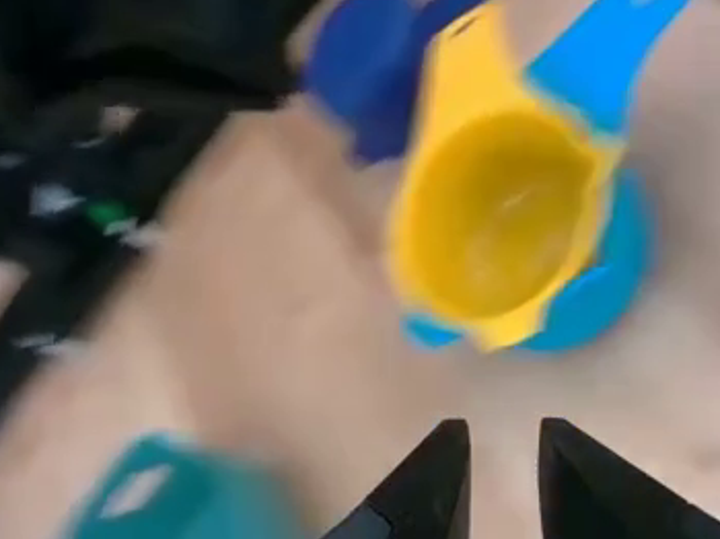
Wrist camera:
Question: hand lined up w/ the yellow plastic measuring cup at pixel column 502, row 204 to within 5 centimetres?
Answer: Yes.

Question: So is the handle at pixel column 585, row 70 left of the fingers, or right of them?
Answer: Right.

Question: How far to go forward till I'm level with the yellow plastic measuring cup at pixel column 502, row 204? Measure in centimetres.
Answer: 17.3 centimetres.

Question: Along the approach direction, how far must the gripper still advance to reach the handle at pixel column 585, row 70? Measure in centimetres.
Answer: 13.7 centimetres.

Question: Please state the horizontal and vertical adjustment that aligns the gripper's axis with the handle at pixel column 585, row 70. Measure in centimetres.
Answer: Right by 3.8 centimetres; up by 6.0 centimetres.

